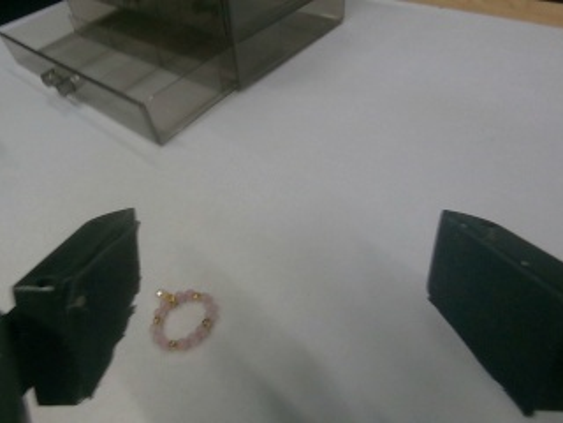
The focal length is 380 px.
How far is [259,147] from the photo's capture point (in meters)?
0.231

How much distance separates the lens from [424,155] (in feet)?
0.711

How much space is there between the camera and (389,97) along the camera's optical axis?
25.6 centimetres

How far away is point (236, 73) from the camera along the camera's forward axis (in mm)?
261

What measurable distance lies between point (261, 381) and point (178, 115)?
17.0 centimetres

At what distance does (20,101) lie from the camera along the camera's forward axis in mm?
292

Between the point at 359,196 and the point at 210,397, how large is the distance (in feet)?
0.385

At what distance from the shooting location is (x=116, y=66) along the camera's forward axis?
1.028 feet

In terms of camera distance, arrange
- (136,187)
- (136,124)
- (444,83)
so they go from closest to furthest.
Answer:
(136,187) < (136,124) < (444,83)

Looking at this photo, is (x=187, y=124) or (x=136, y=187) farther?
(x=187, y=124)

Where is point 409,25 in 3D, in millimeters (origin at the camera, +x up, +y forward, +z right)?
(152, 322, 104)

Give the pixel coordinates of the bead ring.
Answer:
[185, 319]

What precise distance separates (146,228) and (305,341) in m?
0.099

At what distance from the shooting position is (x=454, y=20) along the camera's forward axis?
32.1 cm

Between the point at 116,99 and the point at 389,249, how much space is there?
0.603ft

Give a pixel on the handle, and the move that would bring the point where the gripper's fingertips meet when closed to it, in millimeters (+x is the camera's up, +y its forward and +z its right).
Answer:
(58, 81), offset (104, 159, -165)

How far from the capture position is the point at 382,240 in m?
0.180

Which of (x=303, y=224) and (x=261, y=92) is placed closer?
(x=303, y=224)

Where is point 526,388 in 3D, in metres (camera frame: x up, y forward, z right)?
(-0.033, 0.074, 0.045)
